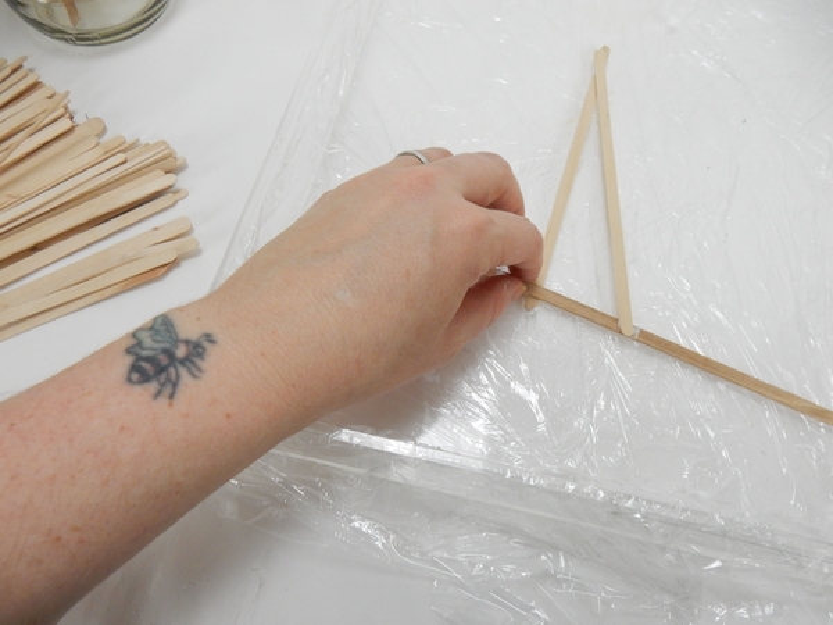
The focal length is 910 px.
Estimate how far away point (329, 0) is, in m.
0.49
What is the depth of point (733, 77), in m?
0.44
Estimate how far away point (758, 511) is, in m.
0.36
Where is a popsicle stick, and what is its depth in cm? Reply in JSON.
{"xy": [612, 190], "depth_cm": 40.9}
